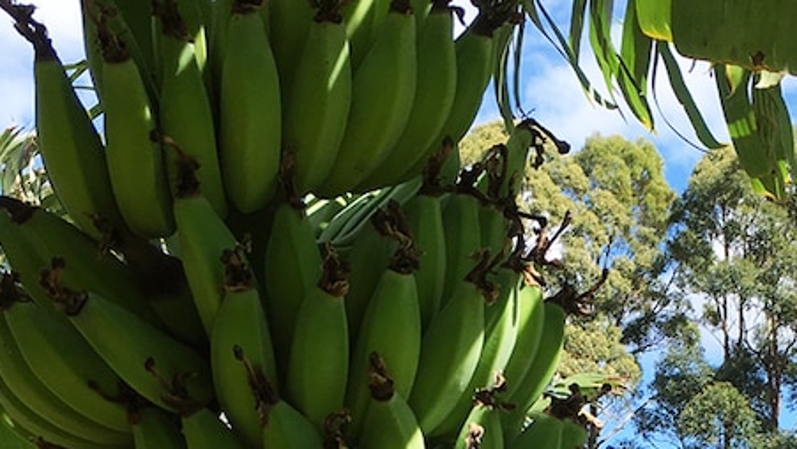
The green banana at (68, 138) width? Tell me briefly.
=> 0.035m
